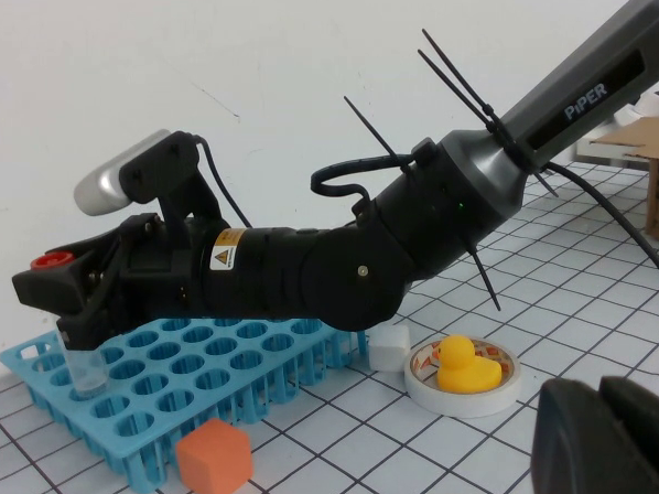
The Euclidean distance from the white cube near (388, 346) to pixel (138, 478) measures 22 cm.
From the lens, the white cube near (388, 346) is about 56 cm away.
From where the picture was taken, pixel (309, 117) is about 82 cm away.
Relative to the camera, pixel (53, 319) sits at a depth of 65 cm.
